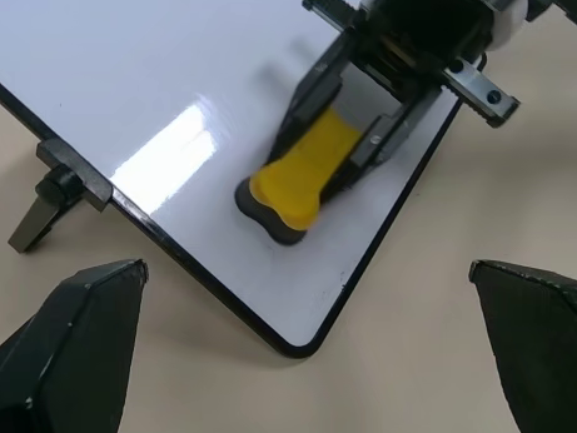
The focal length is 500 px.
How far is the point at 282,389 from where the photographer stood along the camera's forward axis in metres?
0.204

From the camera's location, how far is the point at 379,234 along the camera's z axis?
249mm

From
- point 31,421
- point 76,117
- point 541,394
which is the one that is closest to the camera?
point 31,421

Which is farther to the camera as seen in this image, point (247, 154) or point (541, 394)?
point (247, 154)

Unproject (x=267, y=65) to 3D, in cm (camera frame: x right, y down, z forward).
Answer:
(-1.1, -7.6, 25.1)

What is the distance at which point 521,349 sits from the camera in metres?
0.086

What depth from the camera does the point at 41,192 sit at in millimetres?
177

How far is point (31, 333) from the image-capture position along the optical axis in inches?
2.58

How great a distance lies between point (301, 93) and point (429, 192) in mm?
112

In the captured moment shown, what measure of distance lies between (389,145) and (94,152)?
121 mm

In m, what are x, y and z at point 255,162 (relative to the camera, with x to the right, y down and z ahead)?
(-0.015, -0.025, 0.226)

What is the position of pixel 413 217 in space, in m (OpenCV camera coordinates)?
(0.067, 0.000, 0.270)

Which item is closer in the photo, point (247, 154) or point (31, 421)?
point (31, 421)

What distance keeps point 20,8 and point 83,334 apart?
181 millimetres

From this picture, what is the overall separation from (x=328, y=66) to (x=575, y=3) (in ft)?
0.316

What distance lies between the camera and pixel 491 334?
0.098m

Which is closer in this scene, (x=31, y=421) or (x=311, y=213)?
(x=31, y=421)

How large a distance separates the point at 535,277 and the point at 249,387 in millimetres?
147

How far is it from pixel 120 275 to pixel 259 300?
121mm

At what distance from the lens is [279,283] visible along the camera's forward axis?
0.212 m

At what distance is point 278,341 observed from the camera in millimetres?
205

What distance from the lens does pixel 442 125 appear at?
1.005 ft

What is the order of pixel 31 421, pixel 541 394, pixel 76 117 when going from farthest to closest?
pixel 76 117 → pixel 541 394 → pixel 31 421
